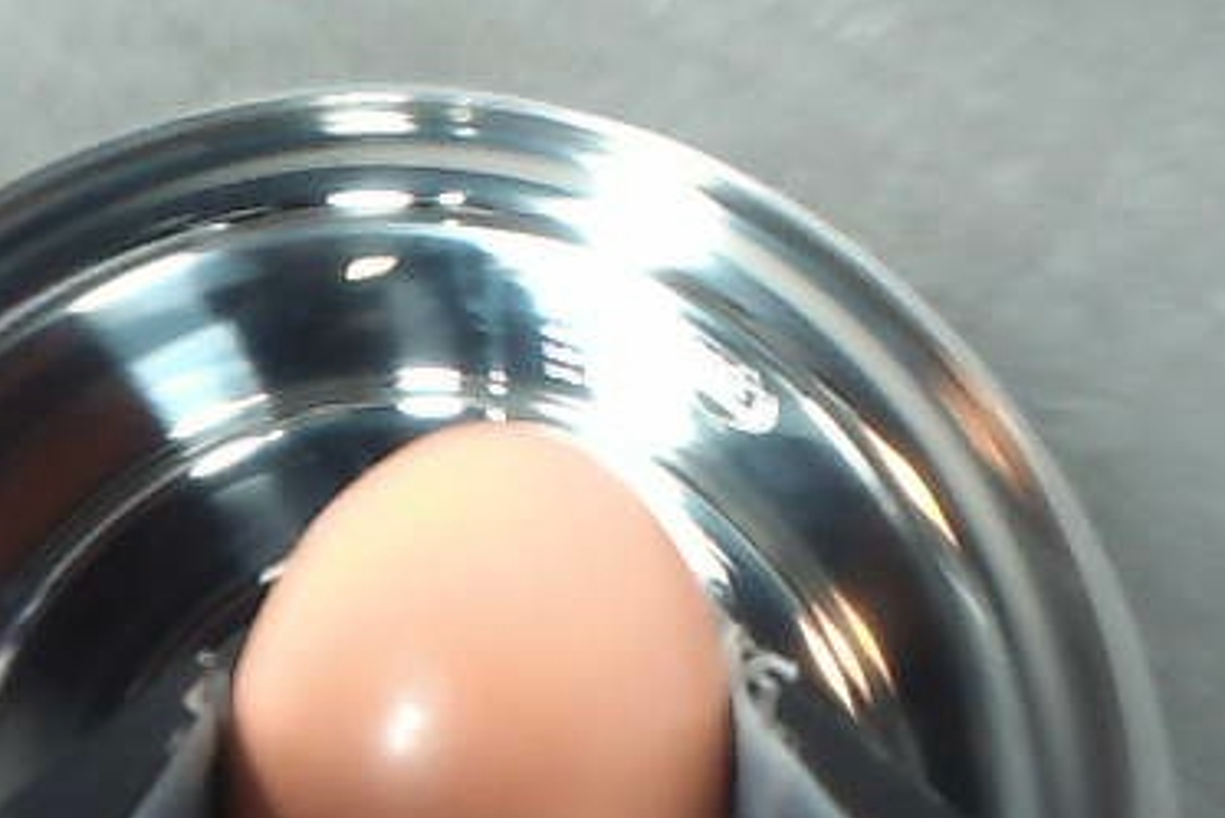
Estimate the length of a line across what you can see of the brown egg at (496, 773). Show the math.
Real span: about 3.9 cm
Edge pixels: (228, 773), (727, 773)
Span in the image = 727 - 228 = 499 px
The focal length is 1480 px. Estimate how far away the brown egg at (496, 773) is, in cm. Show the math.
Depth = focal length * real span / span in the image = 1480 * 3.9 / 499 = 11.6 cm
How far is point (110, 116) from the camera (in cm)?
43.1
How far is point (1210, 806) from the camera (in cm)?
32.7
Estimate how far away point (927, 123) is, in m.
0.407
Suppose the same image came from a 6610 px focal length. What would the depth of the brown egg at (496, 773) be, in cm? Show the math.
Depth = focal length * real span / span in the image = 6610 * 3.9 / 499 = 51.7 cm
